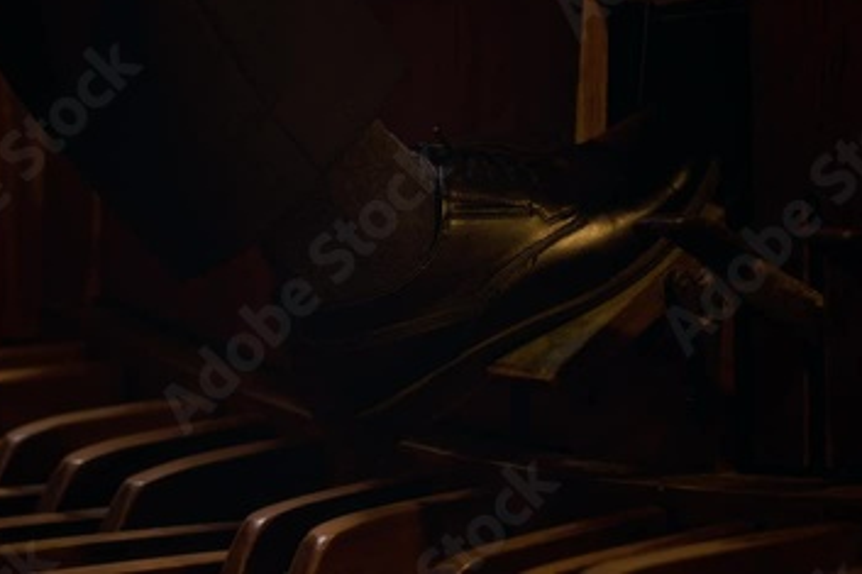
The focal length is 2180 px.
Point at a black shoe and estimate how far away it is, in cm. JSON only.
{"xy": [499, 272], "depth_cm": 131.8}
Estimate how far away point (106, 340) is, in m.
1.750
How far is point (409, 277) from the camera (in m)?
1.334
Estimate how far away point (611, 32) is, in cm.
151.7
